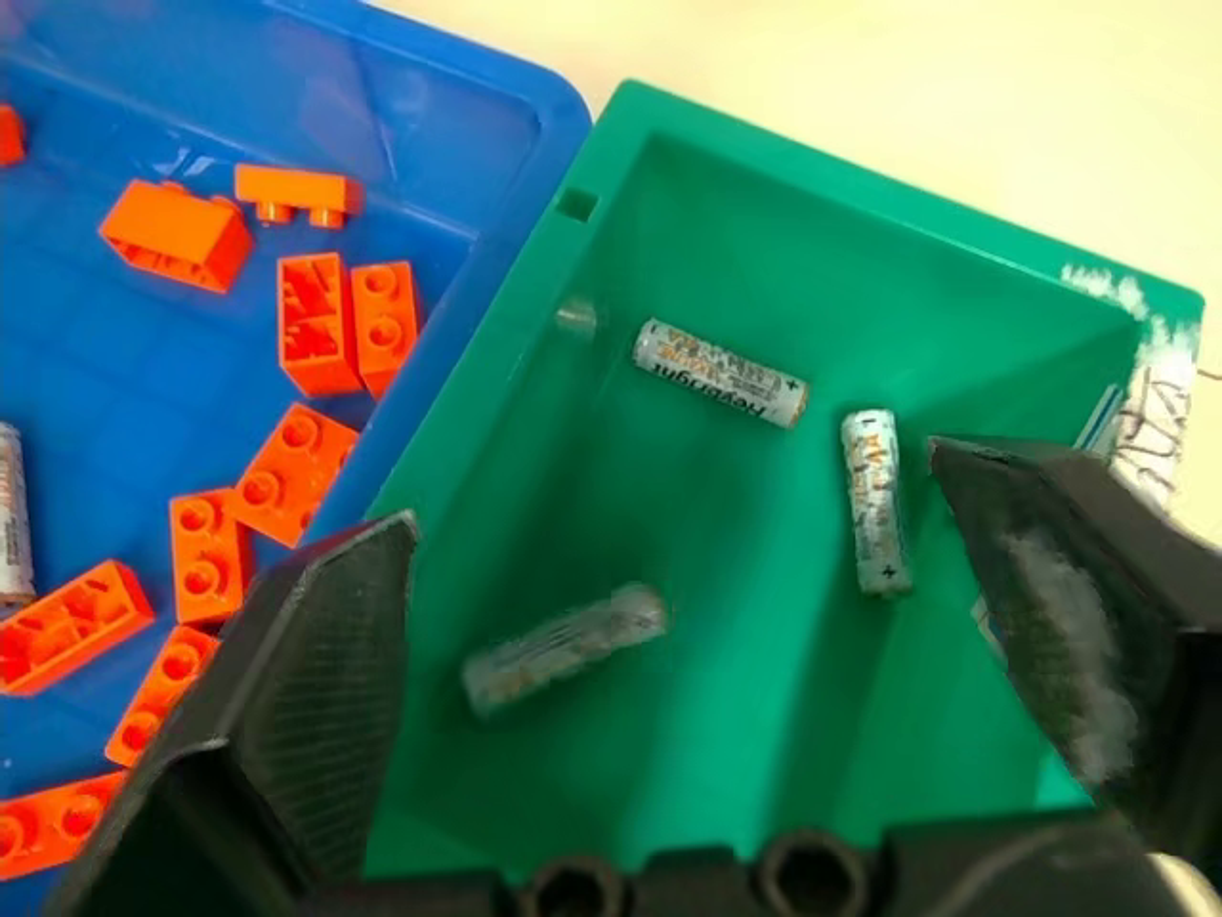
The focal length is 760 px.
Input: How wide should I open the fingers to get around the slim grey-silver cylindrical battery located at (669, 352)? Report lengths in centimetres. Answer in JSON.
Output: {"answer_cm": 1.3}
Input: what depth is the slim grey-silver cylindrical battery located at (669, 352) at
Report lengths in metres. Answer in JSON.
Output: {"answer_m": 0.206}
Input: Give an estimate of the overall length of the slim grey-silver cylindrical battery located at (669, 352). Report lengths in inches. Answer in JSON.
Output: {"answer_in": 1.9}
